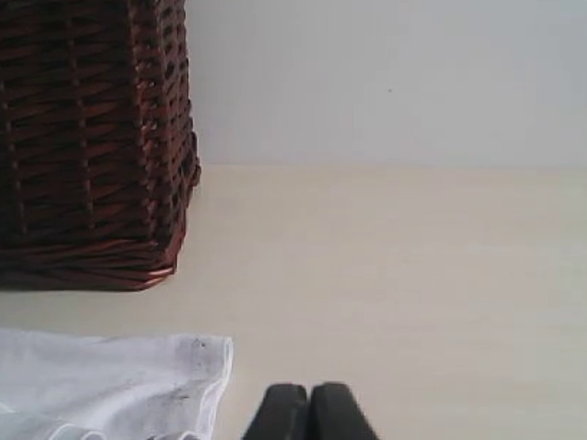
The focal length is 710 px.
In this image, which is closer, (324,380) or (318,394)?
(318,394)

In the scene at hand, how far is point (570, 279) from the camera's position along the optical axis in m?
0.52

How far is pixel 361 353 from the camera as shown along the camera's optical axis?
442mm

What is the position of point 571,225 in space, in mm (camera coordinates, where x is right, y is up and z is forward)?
(235, -4, 597)

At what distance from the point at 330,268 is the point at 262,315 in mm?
79

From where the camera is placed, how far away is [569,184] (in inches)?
26.41

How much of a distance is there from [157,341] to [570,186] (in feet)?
1.41

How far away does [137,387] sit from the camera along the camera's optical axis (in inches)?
15.77

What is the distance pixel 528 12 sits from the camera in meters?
0.63

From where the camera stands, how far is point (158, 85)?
0.45 meters

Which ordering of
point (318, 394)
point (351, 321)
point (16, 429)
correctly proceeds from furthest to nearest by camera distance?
point (351, 321), point (16, 429), point (318, 394)

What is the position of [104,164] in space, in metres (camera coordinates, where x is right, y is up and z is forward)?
(-0.123, 0.036, 0.464)

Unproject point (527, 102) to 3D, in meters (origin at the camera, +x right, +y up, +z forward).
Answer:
(0.222, 0.111, 0.676)

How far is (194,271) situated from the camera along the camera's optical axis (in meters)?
0.53

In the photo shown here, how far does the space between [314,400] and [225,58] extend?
58.9 centimetres

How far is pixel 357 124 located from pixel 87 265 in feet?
1.01

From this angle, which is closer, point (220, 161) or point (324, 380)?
point (324, 380)

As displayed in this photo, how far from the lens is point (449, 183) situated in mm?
674

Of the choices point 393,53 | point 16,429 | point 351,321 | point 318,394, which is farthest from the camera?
point 393,53

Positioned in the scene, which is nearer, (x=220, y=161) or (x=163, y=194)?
(x=163, y=194)

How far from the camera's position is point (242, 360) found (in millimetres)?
435

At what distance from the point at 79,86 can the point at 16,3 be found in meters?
0.06

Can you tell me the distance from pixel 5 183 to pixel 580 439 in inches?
14.91
